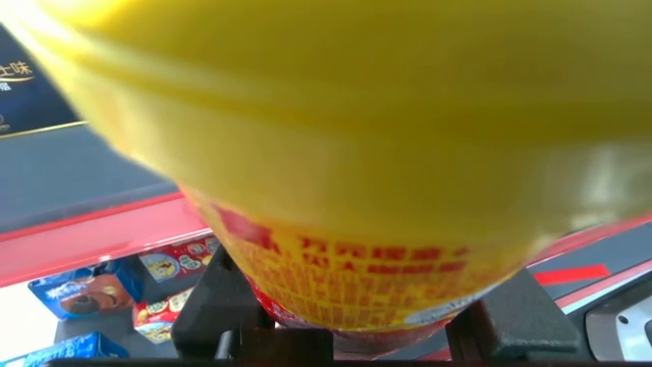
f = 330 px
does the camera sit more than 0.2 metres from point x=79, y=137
yes
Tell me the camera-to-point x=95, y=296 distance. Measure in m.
0.585 metres
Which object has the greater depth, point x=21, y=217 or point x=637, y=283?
point x=637, y=283
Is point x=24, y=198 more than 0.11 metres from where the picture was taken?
yes
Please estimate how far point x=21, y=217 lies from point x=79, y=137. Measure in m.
0.090 metres
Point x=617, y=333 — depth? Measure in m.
0.283 metres
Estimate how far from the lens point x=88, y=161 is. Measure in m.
0.281 metres
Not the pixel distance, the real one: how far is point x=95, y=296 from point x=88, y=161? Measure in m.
0.422 metres
